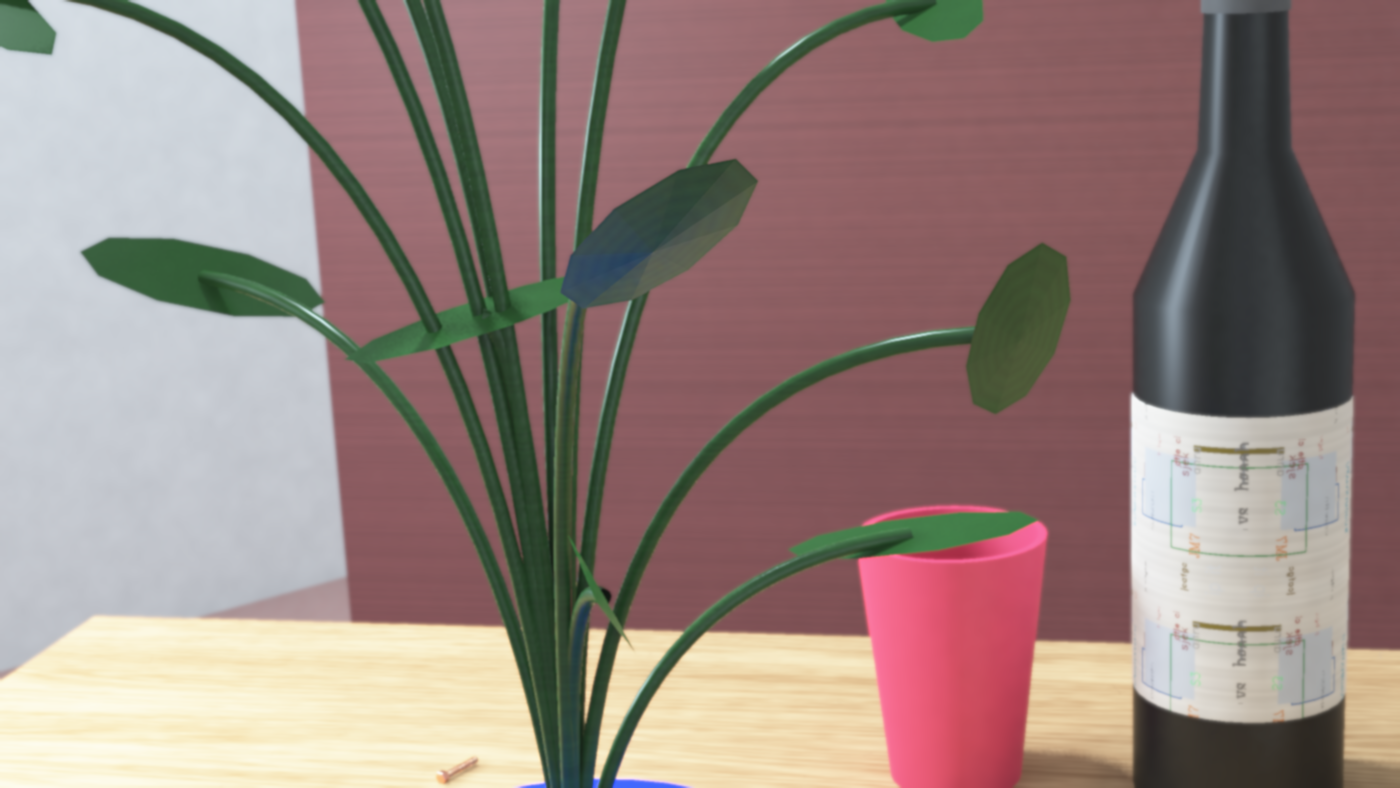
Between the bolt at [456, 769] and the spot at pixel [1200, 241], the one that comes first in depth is the spot at pixel [1200, 241].
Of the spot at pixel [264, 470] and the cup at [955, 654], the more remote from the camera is the spot at pixel [264, 470].
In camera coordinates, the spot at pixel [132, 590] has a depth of 3689mm.
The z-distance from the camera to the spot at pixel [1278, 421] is 699mm.
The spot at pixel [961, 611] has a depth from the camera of 741mm.
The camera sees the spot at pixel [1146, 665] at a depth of 746mm.
